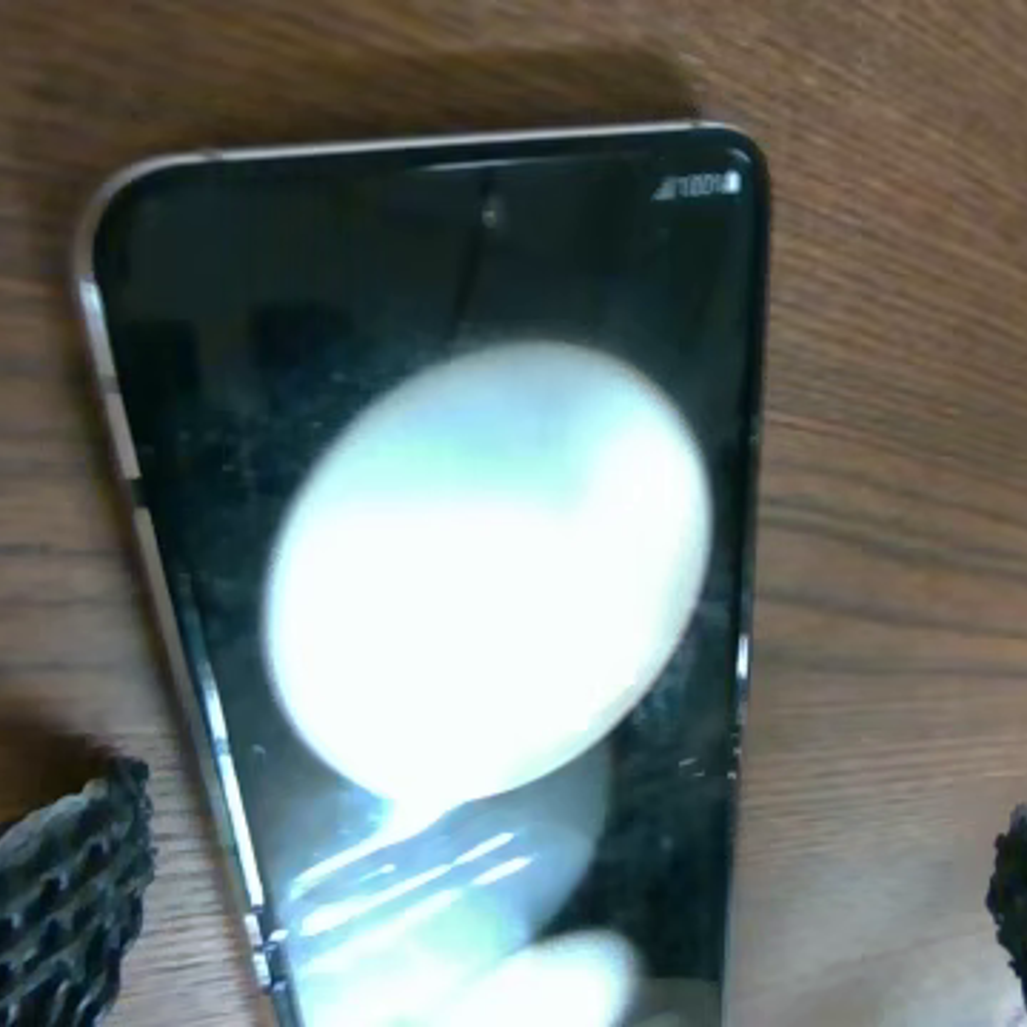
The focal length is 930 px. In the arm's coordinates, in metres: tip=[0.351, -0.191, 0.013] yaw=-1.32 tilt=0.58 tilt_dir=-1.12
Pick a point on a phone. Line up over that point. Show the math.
Phone: pixel (420, 326)
Where the gripper would land: (474, 730)
Error right in the picture ≈ -0.005 m
Error up in the picture ≈ 0.051 m
Picture right, in the arm's axes = (cos(yaw), sin(yaw)) = (cos(-1.32), sin(-1.32)) = (0.248, -0.969)
Picture up, in the arm's axes = (-sin(yaw), cos(yaw)) = (0.969, 0.248)
Move = error right × picture right + error up × picture up = -0.005 × (0.248, -0.969) + 0.051 × (0.969, 0.248) = (0.048, 0.017) m
Goal = tip + move = (0.351, -0.191) + (0.048, 0.017) = (0.399, -0.174) m
Distance to move = √(0.048² + 0.017²) = 0.051 m
Already lined up (within 0.02 m)? 0.051 ≥ 0.02, so no
